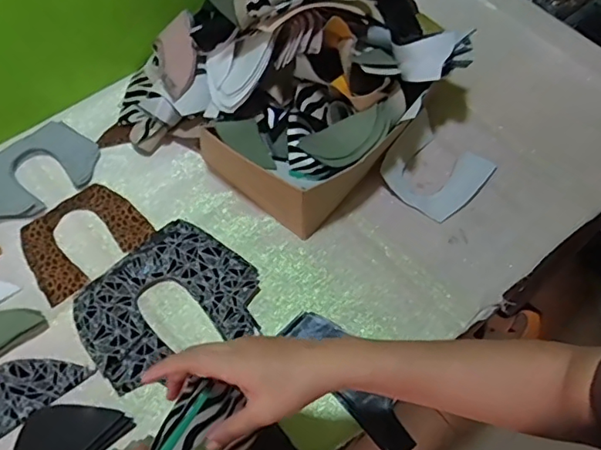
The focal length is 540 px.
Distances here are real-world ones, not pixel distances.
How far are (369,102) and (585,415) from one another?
16.06 inches

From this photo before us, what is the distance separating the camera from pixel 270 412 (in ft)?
1.322

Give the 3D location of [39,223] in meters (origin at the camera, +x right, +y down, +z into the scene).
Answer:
(-0.333, -0.002, 0.704)

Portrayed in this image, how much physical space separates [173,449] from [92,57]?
1.920 feet

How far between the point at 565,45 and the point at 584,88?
0.084m

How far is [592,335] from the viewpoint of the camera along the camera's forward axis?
4.278 ft

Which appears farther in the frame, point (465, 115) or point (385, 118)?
point (465, 115)

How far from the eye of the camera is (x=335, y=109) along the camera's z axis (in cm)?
68.8

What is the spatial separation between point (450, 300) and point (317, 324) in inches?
6.49

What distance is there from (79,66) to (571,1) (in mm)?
850

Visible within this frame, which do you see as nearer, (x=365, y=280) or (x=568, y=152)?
(x=365, y=280)

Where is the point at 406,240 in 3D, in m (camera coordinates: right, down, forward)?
(0.136, 0.020, 0.687)

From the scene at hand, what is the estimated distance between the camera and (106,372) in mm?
601

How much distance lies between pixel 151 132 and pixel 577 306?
43.45 inches

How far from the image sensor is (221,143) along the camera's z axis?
0.637m

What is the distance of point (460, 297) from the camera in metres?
0.647

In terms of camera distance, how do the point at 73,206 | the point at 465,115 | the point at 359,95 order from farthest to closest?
the point at 465,115 → the point at 73,206 → the point at 359,95

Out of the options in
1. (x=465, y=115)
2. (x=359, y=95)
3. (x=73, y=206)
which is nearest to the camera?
(x=359, y=95)

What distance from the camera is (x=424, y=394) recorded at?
1.371 ft

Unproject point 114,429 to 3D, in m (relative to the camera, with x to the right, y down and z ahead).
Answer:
(-0.195, 0.215, 0.576)

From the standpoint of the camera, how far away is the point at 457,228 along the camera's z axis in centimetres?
68.9

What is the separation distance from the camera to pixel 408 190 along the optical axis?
2.338 ft

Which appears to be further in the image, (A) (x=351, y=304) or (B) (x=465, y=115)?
(B) (x=465, y=115)
